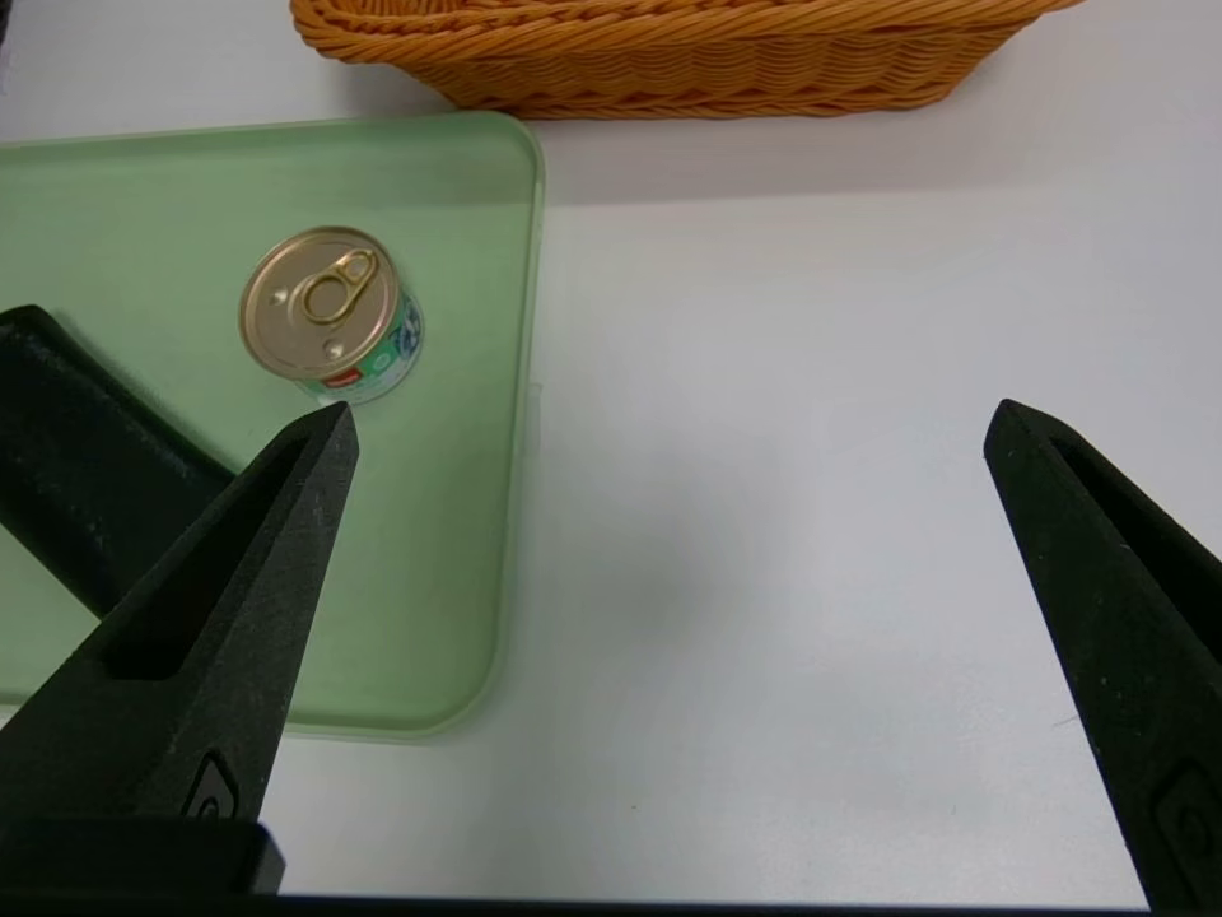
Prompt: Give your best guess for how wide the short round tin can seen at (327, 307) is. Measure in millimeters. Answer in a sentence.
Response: Measured across, the short round tin can seen at (327, 307) comes to 63 millimeters.

